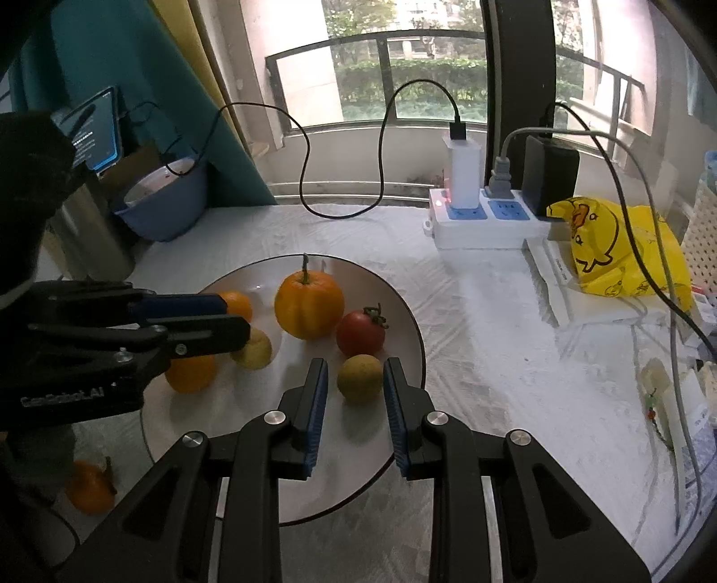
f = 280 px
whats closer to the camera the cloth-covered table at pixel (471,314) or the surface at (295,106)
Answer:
the cloth-covered table at pixel (471,314)
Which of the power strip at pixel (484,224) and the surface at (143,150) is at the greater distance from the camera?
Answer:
the surface at (143,150)
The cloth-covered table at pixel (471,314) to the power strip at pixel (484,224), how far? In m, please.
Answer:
about 0.082 m
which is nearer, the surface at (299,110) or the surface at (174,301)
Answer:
the surface at (174,301)
